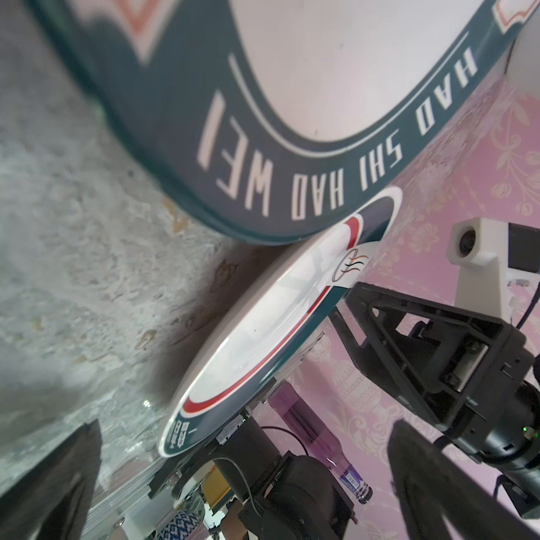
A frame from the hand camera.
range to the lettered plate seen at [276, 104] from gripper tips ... 88 millimetres
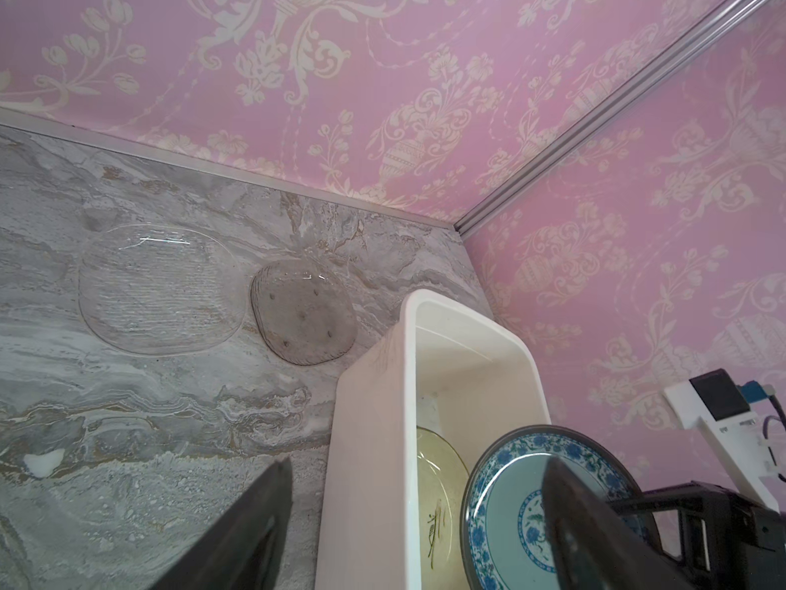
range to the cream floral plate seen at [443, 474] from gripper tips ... 365 millimetres
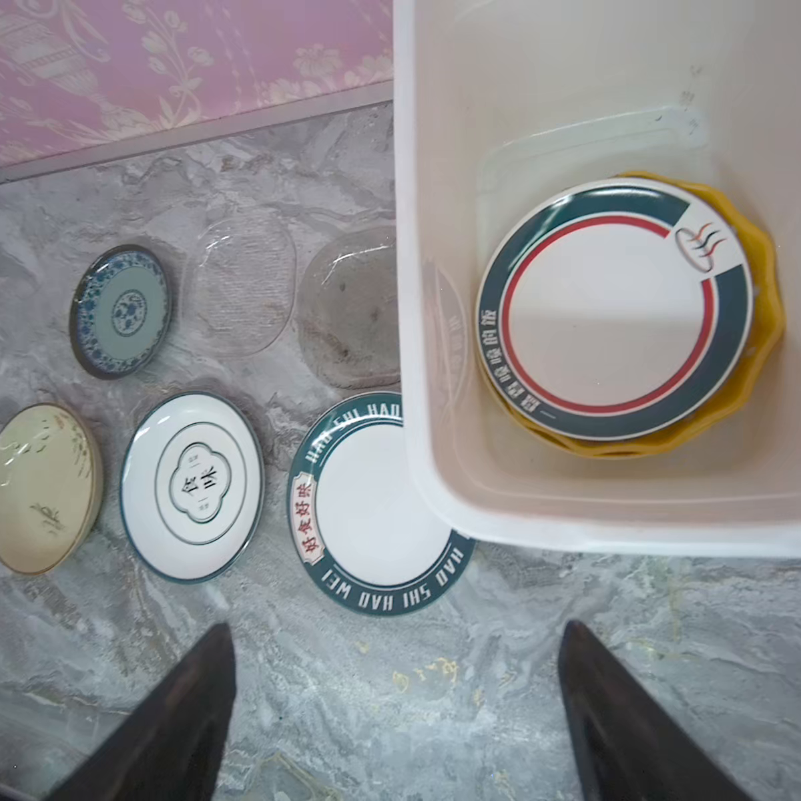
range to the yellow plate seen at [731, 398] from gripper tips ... 299 millimetres
